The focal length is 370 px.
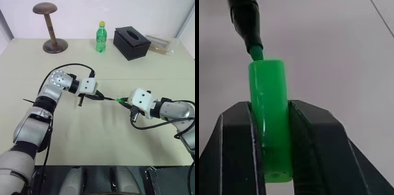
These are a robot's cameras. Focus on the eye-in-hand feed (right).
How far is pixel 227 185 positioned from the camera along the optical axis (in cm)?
6.3

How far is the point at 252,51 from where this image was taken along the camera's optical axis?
0.116m

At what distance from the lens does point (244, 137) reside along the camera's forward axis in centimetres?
7.5

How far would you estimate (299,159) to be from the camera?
83 millimetres

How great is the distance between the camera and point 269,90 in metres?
0.099

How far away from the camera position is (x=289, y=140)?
0.093 metres

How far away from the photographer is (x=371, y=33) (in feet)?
0.879

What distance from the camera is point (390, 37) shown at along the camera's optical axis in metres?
0.279

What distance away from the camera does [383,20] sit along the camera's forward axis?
10.93 inches

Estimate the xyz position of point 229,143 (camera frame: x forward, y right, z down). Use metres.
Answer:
(0.073, -0.013, 0.009)
